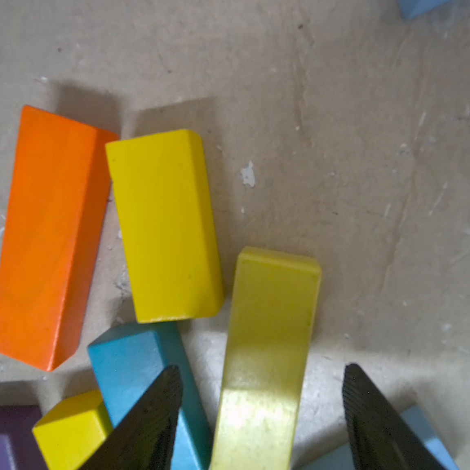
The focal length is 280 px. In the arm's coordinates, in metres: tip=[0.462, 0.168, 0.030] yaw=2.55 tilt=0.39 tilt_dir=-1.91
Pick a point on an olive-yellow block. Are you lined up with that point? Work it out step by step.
Olive-yellow block: at (272, 311)
Going straight down, the gripper lands at: (261, 374)
Gap right in the image: about 0.003 m
Gap up in the image: about 0.022 m
Image right, in the arm's axes = (cos(yaw), sin(yaw)) = (cos(2.55), sin(2.55)) = (-0.830, 0.558)
Image up, in the arm's axes = (-sin(yaw), cos(yaw)) = (-0.558, -0.830)
Move = gap right * image right + gap up * image up = 0.003 * (-0.830, 0.558) + 0.022 * (-0.558, -0.830) = (-0.015, -0.017) m
Goal = tip + move = (0.462, 0.168) + (-0.015, -0.017) = (0.447, 0.151) m
Distance to move = sqrt((-0.015)^2 + (-0.017)^2) = 0.023 m
Lined up (within 0.02 m)? 0.023 >= 0.02, so no
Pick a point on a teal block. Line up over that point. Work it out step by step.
Teal block: at (132, 362)
Going straight down, the gripper lands at: (261, 374)
Gap right in the image: about -0.048 m
Gap up in the image: about 0.001 m
Image right, in the arm's axes = (cos(yaw), sin(yaw)) = (cos(2.55), sin(2.55)) = (-0.830, 0.558)
Image up, in the arm's axes = (-sin(yaw), cos(yaw)) = (-0.558, -0.830)
Move = gap right * image right + gap up * image up = -0.048 * (-0.830, 0.558) + 0.001 * (-0.558, -0.830) = (0.039, -0.028) m
Goal = tip + move = (0.462, 0.168) + (0.039, -0.028) = (0.501, 0.140) m
Distance to move = sqrt(0.039^2 + (-0.028)^2) = 0.048 m
Lined up to begin with (within 0.02 m)? 0.048 >= 0.02, so no
